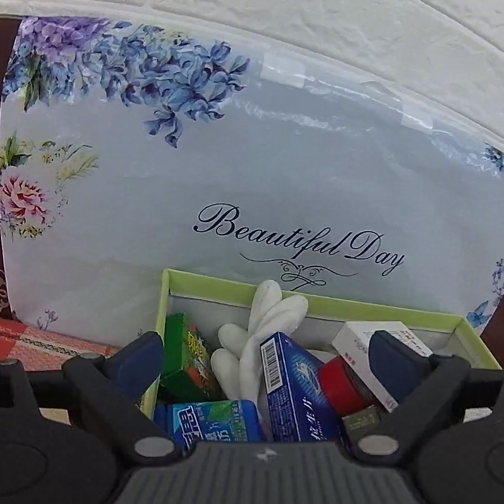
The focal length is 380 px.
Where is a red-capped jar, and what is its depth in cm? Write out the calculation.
Pixel: (343, 382)
Endpoints: (327, 400), (355, 379)
Apparent span = sqrt((355 - 327)**2 + (400 - 379)**2) = 35 px
Physical span ~ 2.2 cm
Depth = focal length * physical span / apparent span = 380 * 2.2 / 35 = 23.9 cm
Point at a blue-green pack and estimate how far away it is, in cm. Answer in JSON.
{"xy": [215, 424], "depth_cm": 17.8}
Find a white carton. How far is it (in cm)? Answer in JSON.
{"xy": [355, 342], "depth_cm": 23.4}
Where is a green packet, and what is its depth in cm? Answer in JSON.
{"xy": [186, 357], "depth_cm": 24.2}
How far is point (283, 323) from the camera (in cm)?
25.7
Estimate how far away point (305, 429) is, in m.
0.188
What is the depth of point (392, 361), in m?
0.114
